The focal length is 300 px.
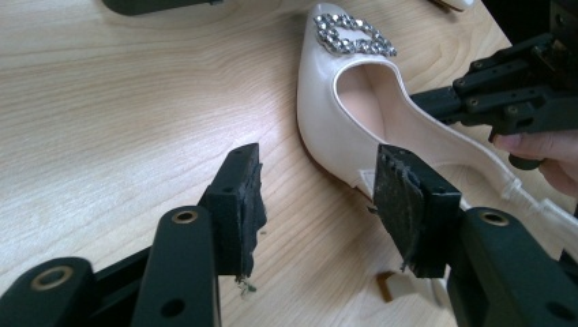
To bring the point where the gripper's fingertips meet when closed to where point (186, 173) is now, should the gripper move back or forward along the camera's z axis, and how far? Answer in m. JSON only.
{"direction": "forward", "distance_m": 0.047}

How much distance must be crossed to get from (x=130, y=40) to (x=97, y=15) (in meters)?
0.021

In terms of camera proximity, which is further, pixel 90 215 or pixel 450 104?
pixel 450 104

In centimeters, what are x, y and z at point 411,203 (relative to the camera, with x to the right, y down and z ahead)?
(3.4, 1.1, 8.3)

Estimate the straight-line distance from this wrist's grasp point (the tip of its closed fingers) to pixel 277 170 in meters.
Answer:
0.075

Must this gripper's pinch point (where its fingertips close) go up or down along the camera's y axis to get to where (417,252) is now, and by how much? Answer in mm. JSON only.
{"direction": "down", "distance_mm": 22}

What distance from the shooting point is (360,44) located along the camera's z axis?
193 millimetres

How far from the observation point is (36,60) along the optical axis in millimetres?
144

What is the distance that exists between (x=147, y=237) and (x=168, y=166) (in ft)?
0.121

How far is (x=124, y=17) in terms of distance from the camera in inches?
6.80

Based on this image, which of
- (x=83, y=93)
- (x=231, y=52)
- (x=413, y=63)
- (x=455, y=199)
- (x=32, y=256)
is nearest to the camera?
(x=455, y=199)

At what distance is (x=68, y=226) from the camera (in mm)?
127

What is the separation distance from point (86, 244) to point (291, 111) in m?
0.139

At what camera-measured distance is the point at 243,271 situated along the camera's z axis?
0.082 meters

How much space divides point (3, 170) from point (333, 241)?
16.7 centimetres

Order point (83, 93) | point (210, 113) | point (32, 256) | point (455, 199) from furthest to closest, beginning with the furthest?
point (210, 113) → point (83, 93) → point (32, 256) → point (455, 199)

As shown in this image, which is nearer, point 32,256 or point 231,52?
point 32,256

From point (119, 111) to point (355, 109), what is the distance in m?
0.149

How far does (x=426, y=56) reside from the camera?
1.042 ft

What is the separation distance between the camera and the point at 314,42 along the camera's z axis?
198 millimetres

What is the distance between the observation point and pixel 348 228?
19.4 centimetres

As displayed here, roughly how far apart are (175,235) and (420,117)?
0.169 metres

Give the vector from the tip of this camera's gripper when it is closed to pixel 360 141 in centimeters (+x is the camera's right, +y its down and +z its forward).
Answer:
(3.0, -1.5, 5.4)

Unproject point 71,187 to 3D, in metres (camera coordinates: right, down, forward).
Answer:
(-0.098, 0.011, 0.133)

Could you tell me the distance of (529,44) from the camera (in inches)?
8.17

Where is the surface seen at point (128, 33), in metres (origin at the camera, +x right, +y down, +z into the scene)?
(-0.093, -0.076, 0.171)
